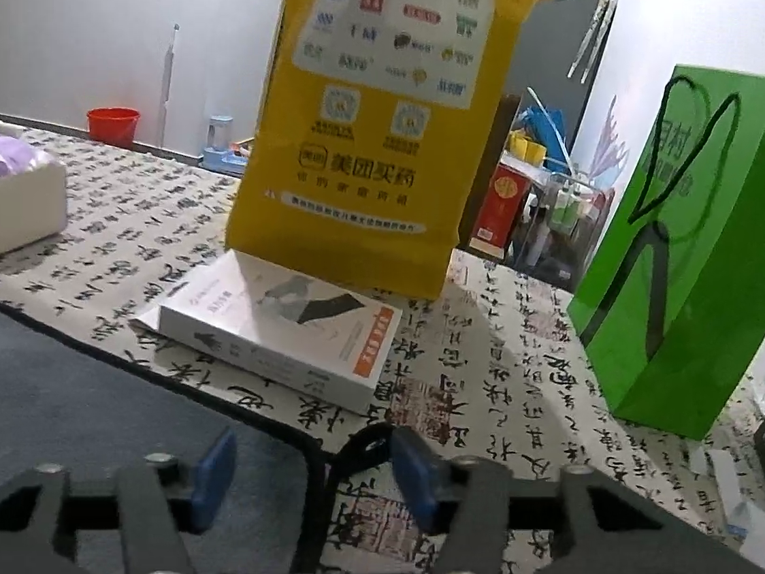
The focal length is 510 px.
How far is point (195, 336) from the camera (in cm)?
28.6
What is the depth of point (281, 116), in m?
0.324
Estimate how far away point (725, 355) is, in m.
0.276
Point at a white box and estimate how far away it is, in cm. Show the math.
Pixel: (319, 338)
Edges: (178, 288), (384, 362)
Size in pixels = √((384 - 178)² + (362 - 288)²) = 219 px
Actual size ≈ 13.2 cm
Depth = focal length · actual size / size in pixels = 510 · 13.2 / 219 = 30.7 cm
